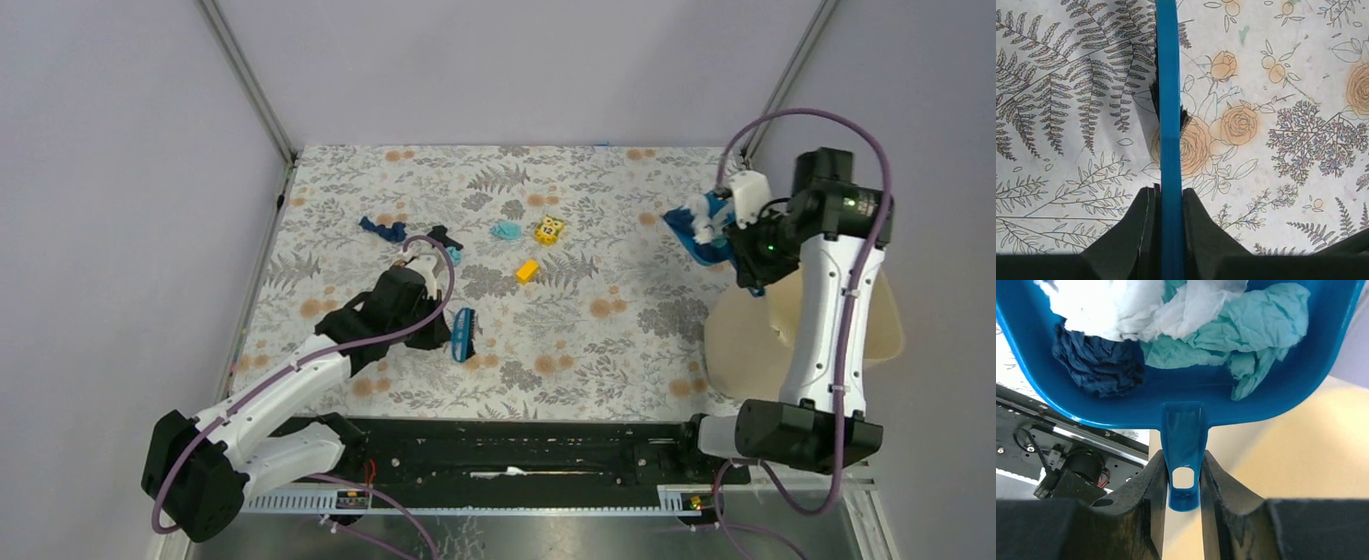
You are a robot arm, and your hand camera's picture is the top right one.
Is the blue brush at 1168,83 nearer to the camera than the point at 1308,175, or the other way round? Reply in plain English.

The blue brush at 1168,83 is nearer the lens.

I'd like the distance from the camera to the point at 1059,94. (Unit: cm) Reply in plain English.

I'd say 22.1 centimetres.

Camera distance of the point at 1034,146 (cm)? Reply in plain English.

It's roughly 22.1 centimetres from the lens.

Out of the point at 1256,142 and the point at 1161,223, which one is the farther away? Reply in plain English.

Probably the point at 1256,142.

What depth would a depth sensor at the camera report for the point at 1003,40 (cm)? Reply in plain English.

It's about 20.7 centimetres away.

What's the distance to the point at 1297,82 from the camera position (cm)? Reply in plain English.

The point at 1297,82 sits about 26.9 centimetres away.

